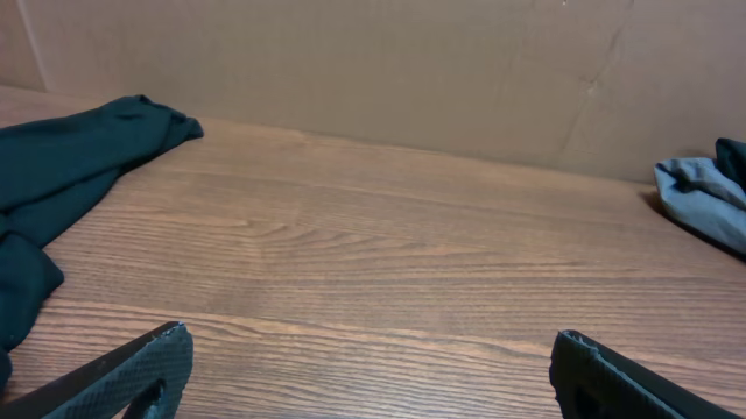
Measured against the claw, the black garment at (65, 155) lies left.
The gripper's remaining advance to be level with the black garment at (65, 155) is 0.293 m.
